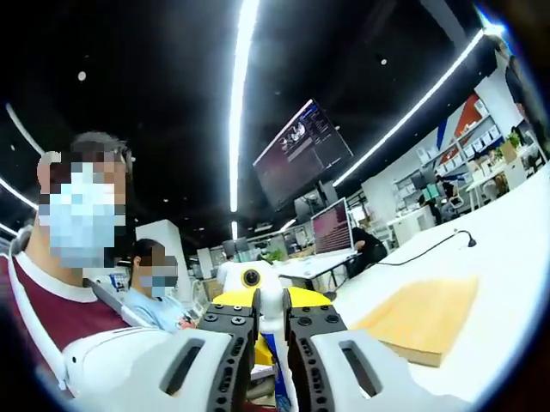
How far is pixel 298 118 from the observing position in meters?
0.848

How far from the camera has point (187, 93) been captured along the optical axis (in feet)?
5.724

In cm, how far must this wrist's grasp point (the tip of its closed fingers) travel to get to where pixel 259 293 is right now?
3.2

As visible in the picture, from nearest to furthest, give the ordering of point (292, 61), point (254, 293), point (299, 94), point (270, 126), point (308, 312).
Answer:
point (308, 312), point (254, 293), point (292, 61), point (299, 94), point (270, 126)

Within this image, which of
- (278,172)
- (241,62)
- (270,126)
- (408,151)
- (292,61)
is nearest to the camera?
(278,172)

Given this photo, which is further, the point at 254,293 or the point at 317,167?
the point at 317,167

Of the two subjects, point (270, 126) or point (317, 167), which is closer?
point (317, 167)

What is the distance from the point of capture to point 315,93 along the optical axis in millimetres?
2331

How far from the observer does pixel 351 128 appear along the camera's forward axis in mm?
3237

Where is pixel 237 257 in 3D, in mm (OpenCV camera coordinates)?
(-871, 1283, 4359)

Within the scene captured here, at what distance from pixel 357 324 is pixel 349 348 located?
0.327 metres

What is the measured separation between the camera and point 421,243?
697 mm

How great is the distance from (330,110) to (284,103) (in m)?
0.861

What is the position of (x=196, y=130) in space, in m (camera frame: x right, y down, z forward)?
(-1.115, -1.114, 2.332)

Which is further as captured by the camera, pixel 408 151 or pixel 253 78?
pixel 408 151

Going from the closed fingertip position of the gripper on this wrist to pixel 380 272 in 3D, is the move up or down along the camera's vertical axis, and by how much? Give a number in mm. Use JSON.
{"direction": "down", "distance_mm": 225}

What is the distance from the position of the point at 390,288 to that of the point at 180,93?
255.4cm

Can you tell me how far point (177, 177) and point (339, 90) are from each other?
3.286 metres

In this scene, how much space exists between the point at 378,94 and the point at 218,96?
8.930 ft

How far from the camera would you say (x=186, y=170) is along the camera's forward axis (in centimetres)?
307.7

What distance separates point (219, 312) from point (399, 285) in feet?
1.835

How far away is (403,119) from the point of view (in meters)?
2.829

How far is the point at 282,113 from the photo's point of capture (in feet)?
8.559

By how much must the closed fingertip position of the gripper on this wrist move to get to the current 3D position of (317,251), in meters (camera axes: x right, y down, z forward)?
(0.246, 0.208, 0.864)

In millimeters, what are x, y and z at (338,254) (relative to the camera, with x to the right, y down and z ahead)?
(308, 229, 792)

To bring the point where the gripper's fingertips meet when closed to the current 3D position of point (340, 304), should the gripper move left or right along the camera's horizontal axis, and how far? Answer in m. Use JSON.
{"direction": "right", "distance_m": 0.205}

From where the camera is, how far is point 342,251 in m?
0.762
